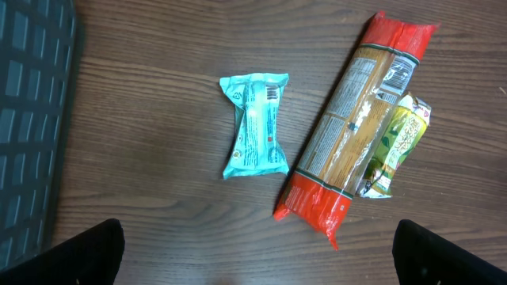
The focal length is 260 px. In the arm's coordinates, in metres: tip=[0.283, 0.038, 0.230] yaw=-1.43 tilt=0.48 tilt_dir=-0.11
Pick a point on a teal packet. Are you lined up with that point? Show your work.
Teal packet: pixel (254, 90)
Going straight down, the gripper lands at: (230, 172)
Offset right in the picture ≈ 0.027 m
Offset up in the picture ≈ 0.097 m
Picture right, in the arm's axes = (cos(yaw), sin(yaw)) = (cos(-1.43), sin(-1.43)) = (0.140, -0.990)
Picture up, in the arm's axes = (-sin(yaw), cos(yaw)) = (0.990, 0.140)
Move = offset right * picture right + offset up * picture up = 0.027 * (0.140, -0.990) + 0.097 * (0.990, 0.140) = (0.100, -0.013) m
Goal = tip + move = (0.283, 0.038) + (0.100, -0.013) = (0.383, 0.025) m
Length of the move = sqrt(0.100^2 + (-0.013)^2) = 0.101 m
Lined up (within 0.02 m)? 0.101 >= 0.02, so no
